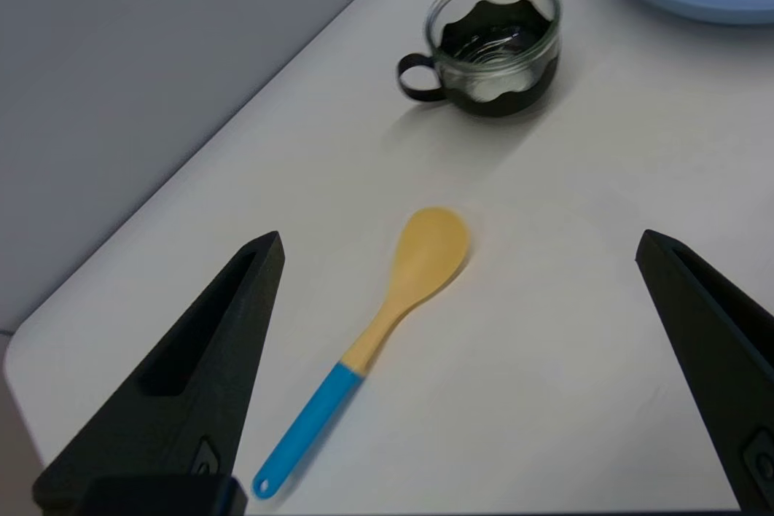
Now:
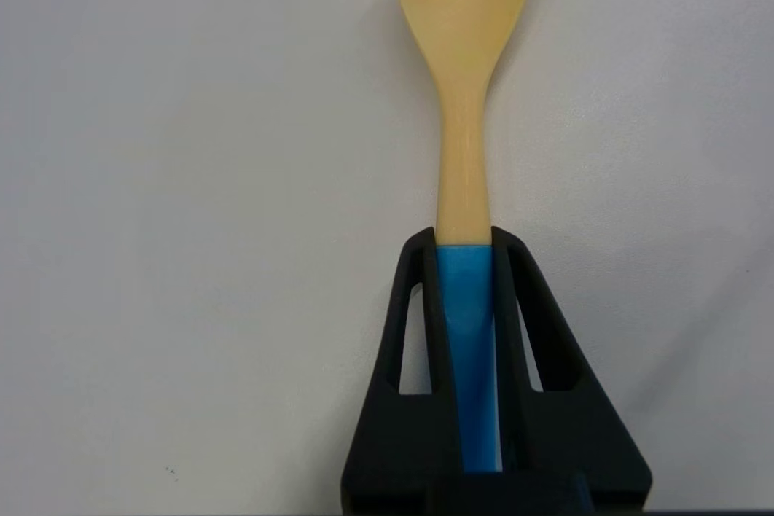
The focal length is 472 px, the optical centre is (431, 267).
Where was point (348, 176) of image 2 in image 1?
[305, 348]
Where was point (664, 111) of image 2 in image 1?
[445, 321]
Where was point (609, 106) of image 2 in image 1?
[421, 318]
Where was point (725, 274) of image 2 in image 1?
[464, 403]
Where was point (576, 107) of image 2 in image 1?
[407, 318]
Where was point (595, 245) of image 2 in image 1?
[406, 386]
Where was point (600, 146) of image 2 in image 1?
[415, 337]
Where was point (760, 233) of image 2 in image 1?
[482, 383]
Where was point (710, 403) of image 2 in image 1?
[450, 467]
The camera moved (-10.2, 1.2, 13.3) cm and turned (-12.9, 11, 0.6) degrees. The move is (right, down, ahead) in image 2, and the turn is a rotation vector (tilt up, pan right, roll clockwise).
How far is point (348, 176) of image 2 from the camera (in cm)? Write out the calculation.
In image 1: (305, 348)
Lens distortion: small
Corrected for the turn = (305, 348) rotated by (12.9, -11, -0.6) degrees = (204, 244)
Disparity in x = 204 − 348 = -144 px
Pixels from centre = 204 − 431 = -227 px
Depth = (focal length × move right − pixels from centre × move ahead) ÷ disparity = (472 × (-10.2) − (-227) × 13.3) ÷ (-144) = (-4814.4 − (-3019.1)) ÷ (-144) = -1795.3 ÷ (-144) = 12.5 cm
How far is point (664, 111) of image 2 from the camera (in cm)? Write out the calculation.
In image 1: (445, 321)
Lens distortion: small
Corrected for the turn = (445, 321) rotated by (12.9, -11, -0.6) degrees = (353, 214)
Disparity in x = 353 − 664 = -311 px
Pixels from centre = 353 − 431 = -78 px
Depth = (focal length × move right − pixels from centre × move ahead) ÷ disparity = (472 × (-10.2) − (-78) × 13.3) ÷ (-311) = (-4814.4 − (-1037.4)) ÷ (-311) = -3777 ÷ (-311) = 12.1 cm
